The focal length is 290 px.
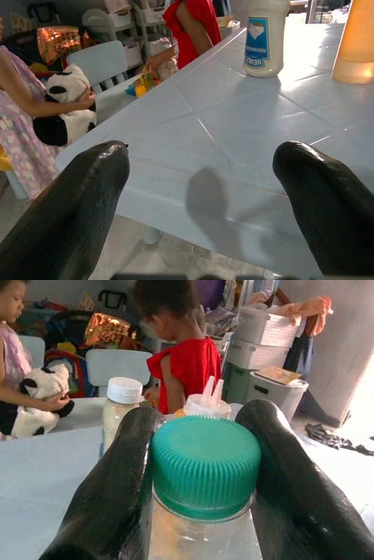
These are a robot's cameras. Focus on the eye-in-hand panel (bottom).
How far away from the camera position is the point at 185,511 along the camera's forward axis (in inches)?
3.05

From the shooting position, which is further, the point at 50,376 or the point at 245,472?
the point at 50,376

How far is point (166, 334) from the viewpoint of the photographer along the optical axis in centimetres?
88.3

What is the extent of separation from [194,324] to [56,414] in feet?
1.819

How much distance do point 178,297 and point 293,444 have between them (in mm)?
835

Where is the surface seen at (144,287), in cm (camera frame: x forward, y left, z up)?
(82.3, 12.2, 38.3)

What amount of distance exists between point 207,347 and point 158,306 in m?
0.192

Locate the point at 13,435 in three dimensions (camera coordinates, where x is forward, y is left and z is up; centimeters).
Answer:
(87.8, 53.7, -4.8)

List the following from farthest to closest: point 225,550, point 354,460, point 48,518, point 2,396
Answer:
point 2,396 > point 354,460 > point 48,518 > point 225,550

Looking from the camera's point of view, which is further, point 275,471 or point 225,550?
point 225,550

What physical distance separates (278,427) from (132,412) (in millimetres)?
44

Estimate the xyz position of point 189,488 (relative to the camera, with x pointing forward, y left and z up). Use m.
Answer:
(0.073, -0.001, -0.017)

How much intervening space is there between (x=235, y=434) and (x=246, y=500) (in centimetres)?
1.9

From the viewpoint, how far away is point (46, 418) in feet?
2.983

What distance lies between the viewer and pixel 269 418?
0.289ft

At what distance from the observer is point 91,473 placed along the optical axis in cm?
6.5

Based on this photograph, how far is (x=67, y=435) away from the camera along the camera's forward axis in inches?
18.24

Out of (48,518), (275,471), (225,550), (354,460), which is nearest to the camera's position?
(275,471)

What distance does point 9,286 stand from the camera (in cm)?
84.8

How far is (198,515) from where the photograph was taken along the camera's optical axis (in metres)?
0.078

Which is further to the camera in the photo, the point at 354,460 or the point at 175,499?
the point at 354,460

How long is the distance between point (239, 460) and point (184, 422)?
0.022 meters

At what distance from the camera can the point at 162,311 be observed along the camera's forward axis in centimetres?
83.7
